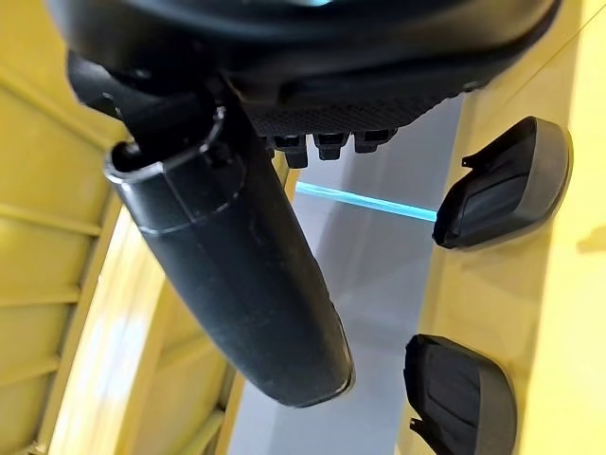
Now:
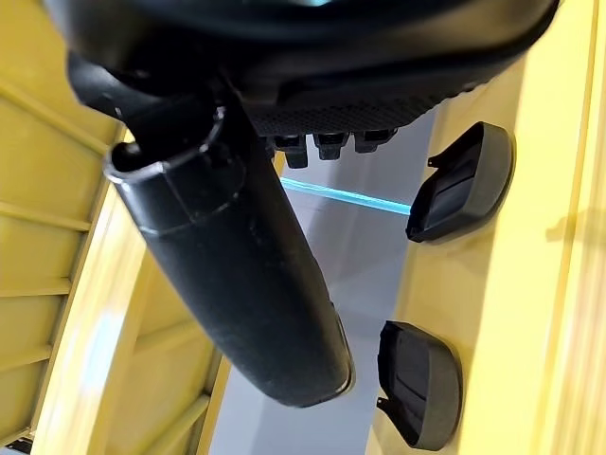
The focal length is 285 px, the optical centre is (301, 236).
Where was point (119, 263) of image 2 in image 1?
[142, 270]
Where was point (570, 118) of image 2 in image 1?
out of view
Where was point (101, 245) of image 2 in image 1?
[121, 250]
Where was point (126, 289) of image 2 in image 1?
[149, 301]
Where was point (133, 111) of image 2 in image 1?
on the gripper
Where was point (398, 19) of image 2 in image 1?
on the gripper
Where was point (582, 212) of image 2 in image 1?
out of view
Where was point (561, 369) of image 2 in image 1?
out of view
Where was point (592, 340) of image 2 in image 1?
out of view
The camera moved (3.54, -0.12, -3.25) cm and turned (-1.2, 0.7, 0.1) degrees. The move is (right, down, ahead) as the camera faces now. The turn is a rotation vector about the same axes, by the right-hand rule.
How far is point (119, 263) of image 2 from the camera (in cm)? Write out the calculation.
In image 1: (142, 270)
Lens distortion: small
With the camera's turn undone = (142, 270) rotated by (1.2, -0.7, -0.1) degrees = (138, 264)
Disparity in x = 138 − 119 = 19 px
Pixels from centre = 138 − 301 = -163 px
Depth = (focal length × move right − pixels from centre × move ahead) / disparity = (285 × 3.54 − (-163) × (-3.25)) / 19 = (1008.9 − 529.75) / 19 = 479.15 / 19 = 25.2 cm
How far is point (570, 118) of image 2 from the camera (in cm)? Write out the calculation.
In image 1: out of view, so can't triangulate
Depth by eye ≈ 27.1 cm
